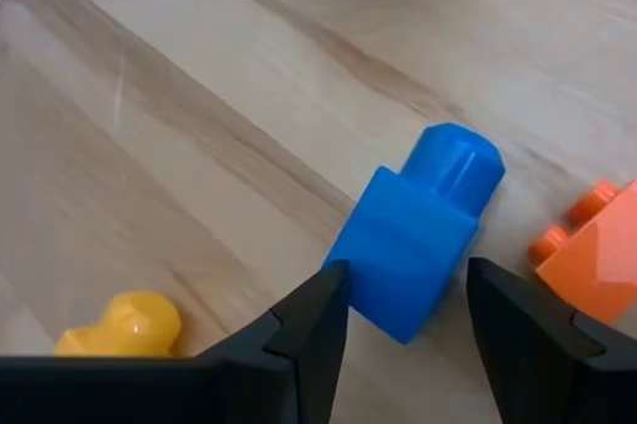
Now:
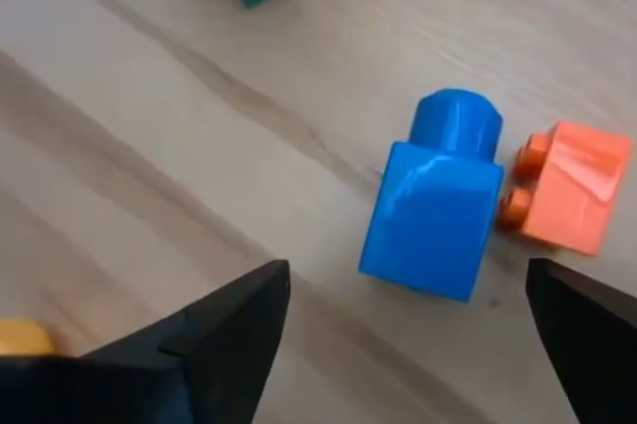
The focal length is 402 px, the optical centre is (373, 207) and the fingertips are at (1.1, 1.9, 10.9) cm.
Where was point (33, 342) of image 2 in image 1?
[167, 316]
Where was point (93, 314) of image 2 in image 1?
[219, 296]
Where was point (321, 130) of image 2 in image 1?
[458, 102]
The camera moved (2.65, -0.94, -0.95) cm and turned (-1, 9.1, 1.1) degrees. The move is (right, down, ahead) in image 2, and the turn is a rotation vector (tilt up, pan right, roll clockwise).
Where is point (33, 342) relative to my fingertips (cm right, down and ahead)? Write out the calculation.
Same point in image 1: (167, 316)
Lens distortion: small
Without the rotation = (167, 316) rotated by (1, -9.1, -1.1) degrees = (82, 324)
Shift in x = 82 - 33 = 49 px
Pixels from centre = 82 - 373 = -291 px
Depth = (focal length · move right - pixels from centre · move ahead) / shift = (402 · 2.65 - (-291) · (-0.95)) / 49 = (1065.3 - 276.45) / 49 = 788.85 / 49 = 16.1 cm
Right of the camera ≈ -13.8 cm
Down from the camera ≈ 5.5 cm
From the fingertips = (right, down, depth) - fingertips = (-13.8, 5.5, 16.1) - (1.1, 1.9, 10.9) = (-14.9, 3.6, 5.2) cm
Between the fingers? no
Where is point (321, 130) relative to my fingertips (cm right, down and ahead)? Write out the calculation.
Same point in image 1: (458, 102)
Lens distortion: small
Without the rotation = (458, 102) rotated by (1, -9.1, -1.1) degrees = (391, 96)
Shift in x = 391 - 321 = 70 px
Pixels from centre = 391 - 373 = 18 px
Depth = (focal length · move right - pixels from centre · move ahead) / shift = (402 · 2.65 - 18 · (-0.95)) / 70 = (1065.3 - (-17.1)) / 70 = 1082.4 / 70 = 15.5 cm
Right of the camera = (x - centre x) · depth / focal length = (321 - 373) · 15.5 / 402 = -2.0 cm
Down from the camera = (y - centre y) · depth / focal length = (130 - 207) · 15.5 / 402 = -3.0 cm
From the fingertips = (right, down, depth) - fingertips = (-2.0, -3.0, 15.5) - (1.1, 1.9, 10.9) = (-3.1, -4.9, 4.6) cm
Between the fingers? no
